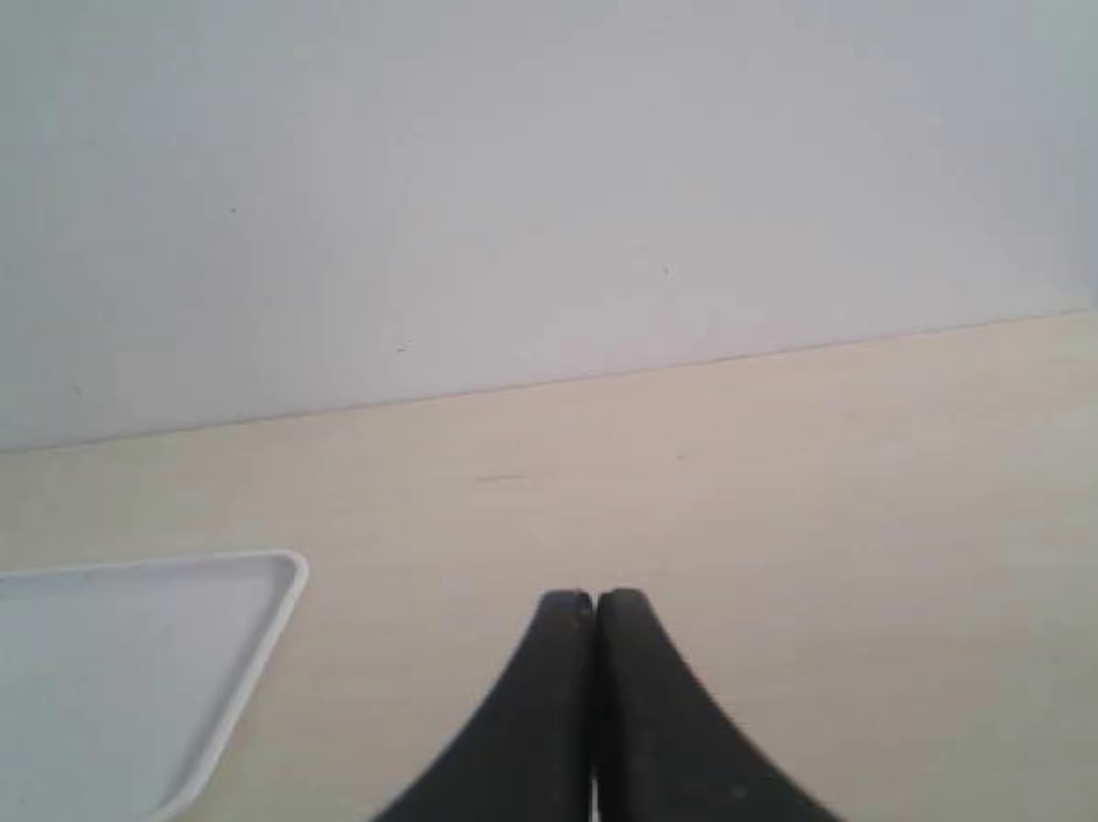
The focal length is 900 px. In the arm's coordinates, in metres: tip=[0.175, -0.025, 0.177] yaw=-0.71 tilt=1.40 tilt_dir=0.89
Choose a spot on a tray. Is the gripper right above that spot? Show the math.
Tray: pixel (127, 690)
Where the gripper would land: below the picture
Offset right in the picture ≈ -0.246 m
Offset up in the picture ≈ 0.224 m
Picture right, in the arm's axes = (cos(yaw), sin(yaw)) = (cos(-0.71), sin(-0.71)) = (0.758, -0.652)
Picture up, in the arm's axes = (-sin(yaw), cos(yaw)) = (0.652, 0.758)
Move = offset right × picture right + offset up × picture up = -0.246 × (0.758, -0.652) + 0.224 × (0.652, 0.758) = (-0.040, 0.330) m
Goal = tip + move = (0.175, -0.025) + (-0.040, 0.330) = (0.135, 0.305) m
Distance to move = √((-0.040)² + 0.330²) = 0.332 m
Lined up (within 0.02 m)? 0.332 ≥ 0.02, so no
